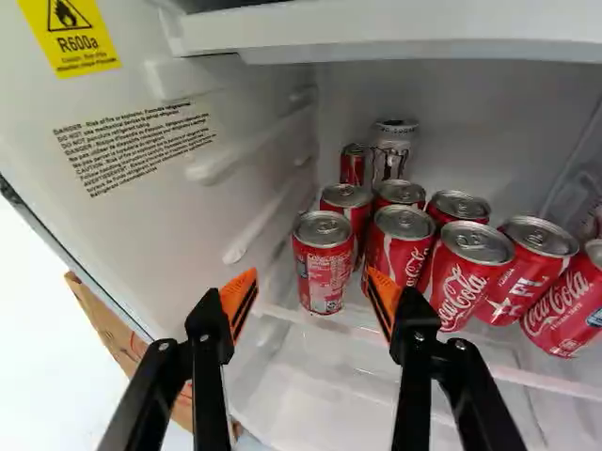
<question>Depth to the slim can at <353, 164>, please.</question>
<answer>32.5cm</answer>
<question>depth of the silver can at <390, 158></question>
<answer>28.0cm</answer>
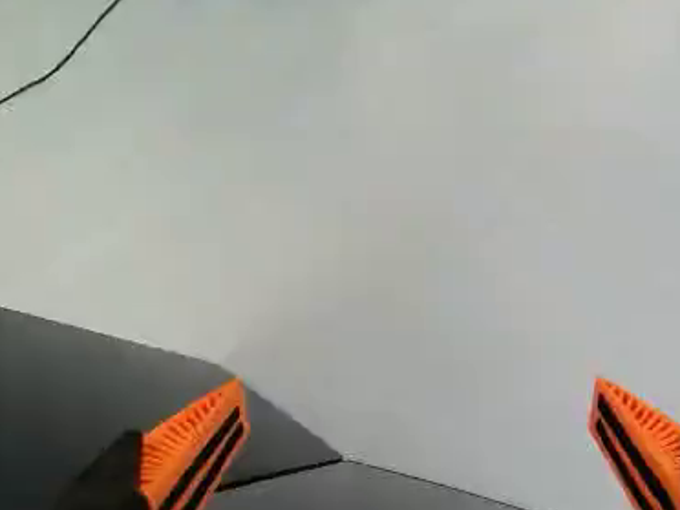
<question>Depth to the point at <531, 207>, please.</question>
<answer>98.6cm</answer>
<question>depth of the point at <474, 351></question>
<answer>90.2cm</answer>
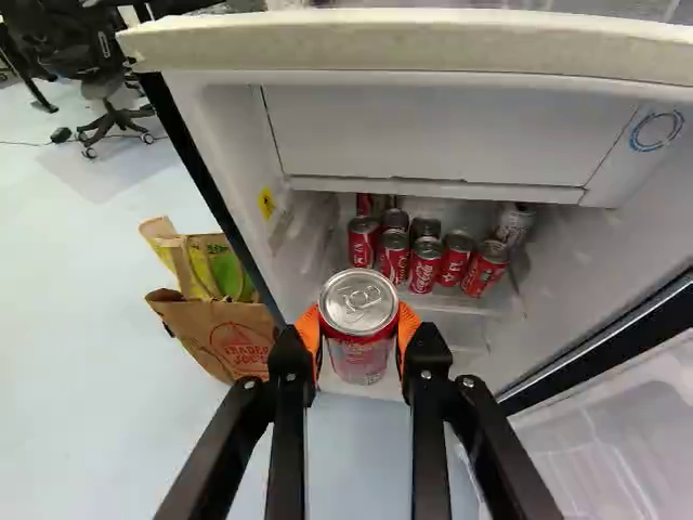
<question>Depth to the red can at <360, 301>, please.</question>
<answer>17.9cm</answer>
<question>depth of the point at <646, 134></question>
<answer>21.7cm</answer>
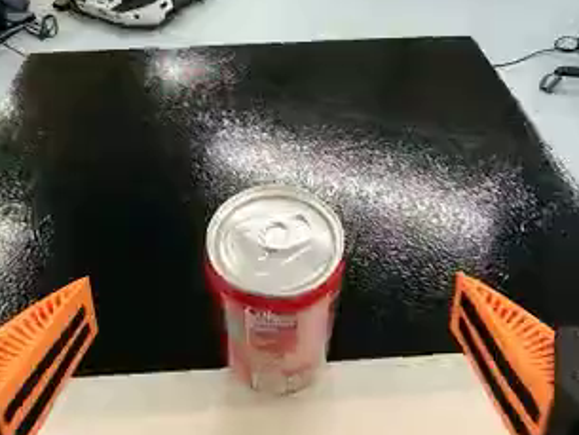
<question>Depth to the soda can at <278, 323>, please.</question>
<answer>18.5cm</answer>
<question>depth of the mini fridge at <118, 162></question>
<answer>35.1cm</answer>
